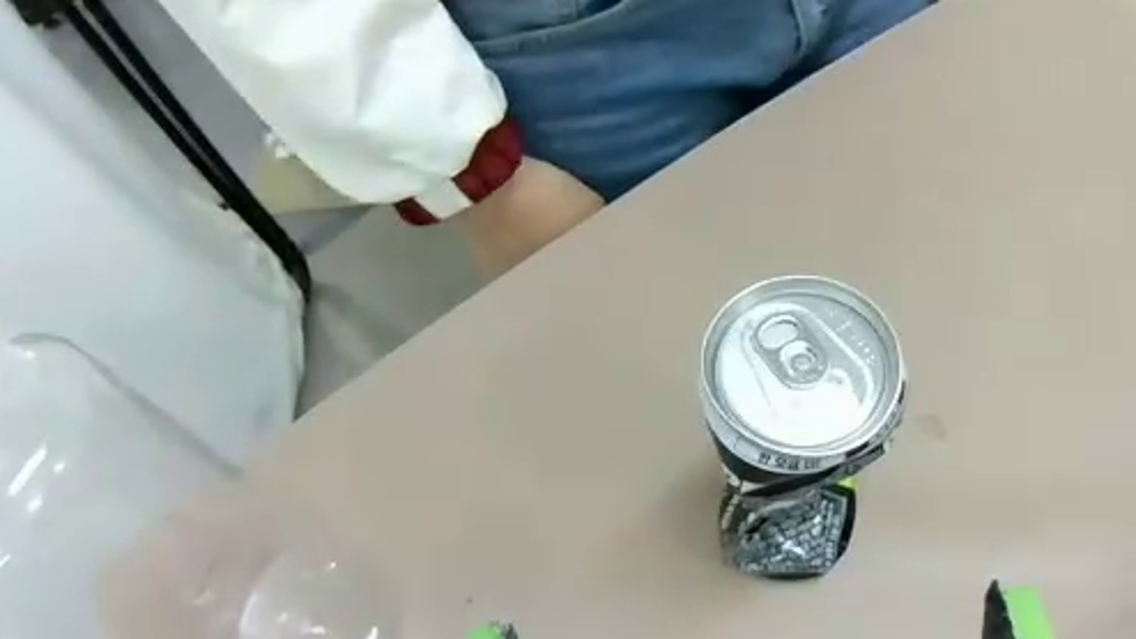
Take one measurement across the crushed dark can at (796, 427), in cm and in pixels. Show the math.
Actual size ≈ 4.9 cm
Endpoints: (711, 427), (895, 427)
Size in pixels = 895 - 711 = 184 px
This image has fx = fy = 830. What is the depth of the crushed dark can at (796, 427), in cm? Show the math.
Depth = focal length × actual size / size in pixels = 830 × 4.9 / 184 = 22.1 cm
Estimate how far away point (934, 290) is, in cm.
35.7
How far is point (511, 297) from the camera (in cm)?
40.2
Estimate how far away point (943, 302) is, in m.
0.353
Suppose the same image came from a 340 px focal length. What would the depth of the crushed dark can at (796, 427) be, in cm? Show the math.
Depth = focal length × actual size / size in pixels = 340 × 4.9 / 184 = 9.1 cm
